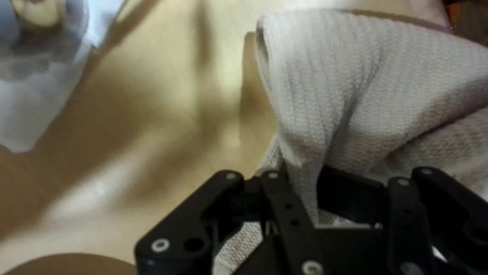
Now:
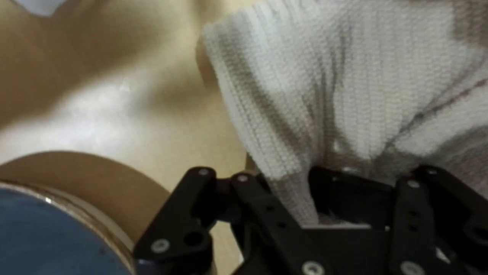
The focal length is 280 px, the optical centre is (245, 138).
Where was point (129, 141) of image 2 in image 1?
[111, 236]
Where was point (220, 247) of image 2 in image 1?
out of view
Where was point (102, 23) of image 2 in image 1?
[75, 145]
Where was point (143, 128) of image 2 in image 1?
[122, 223]
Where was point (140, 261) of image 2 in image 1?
on the gripper
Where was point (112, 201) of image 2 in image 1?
out of view
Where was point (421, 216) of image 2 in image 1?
on the gripper
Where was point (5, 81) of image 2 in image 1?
out of view
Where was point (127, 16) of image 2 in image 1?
[95, 137]
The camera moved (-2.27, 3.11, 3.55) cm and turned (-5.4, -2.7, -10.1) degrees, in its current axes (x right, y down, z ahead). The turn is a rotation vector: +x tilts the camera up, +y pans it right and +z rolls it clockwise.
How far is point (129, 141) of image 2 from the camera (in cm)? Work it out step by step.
Match in image 1: (111, 236)
Lens distortion: small
Corrected for the turn = (111, 236) rotated by (5.4, 2.7, 10.1) degrees = (118, 183)
Parallax in y = 183 - 141 = 42 px
Pixels from centre = 183 - 138 = 45 px
Depth = (focal length × move down - pixels from centre × move ahead) / parallax = (280 × 3.11 - 45 × 3.55) / 42 = (870.8 - 159.75) / 42 = 711.05 / 42 = 16.9 cm
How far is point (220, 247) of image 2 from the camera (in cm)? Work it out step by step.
Match in image 1: out of view, so can't triangulate
Depth by eye ≈ 17.9 cm
